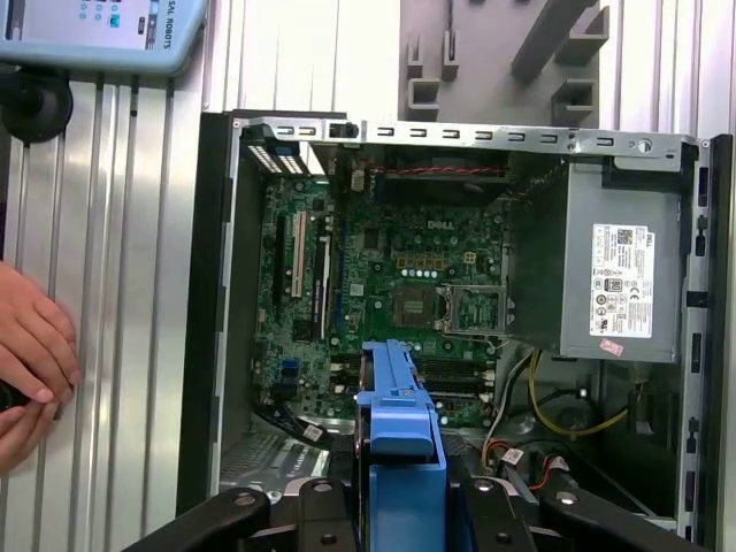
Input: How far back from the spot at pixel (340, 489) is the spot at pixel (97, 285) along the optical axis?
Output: About 0.385 metres.
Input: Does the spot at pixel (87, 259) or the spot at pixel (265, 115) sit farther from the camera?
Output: The spot at pixel (87, 259).
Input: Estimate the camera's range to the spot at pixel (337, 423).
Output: About 0.457 metres.
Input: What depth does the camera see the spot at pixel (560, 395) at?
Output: About 0.459 metres.
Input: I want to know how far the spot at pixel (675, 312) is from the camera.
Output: About 0.311 metres.
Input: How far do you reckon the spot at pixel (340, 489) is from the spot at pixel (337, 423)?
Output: About 0.359 metres.
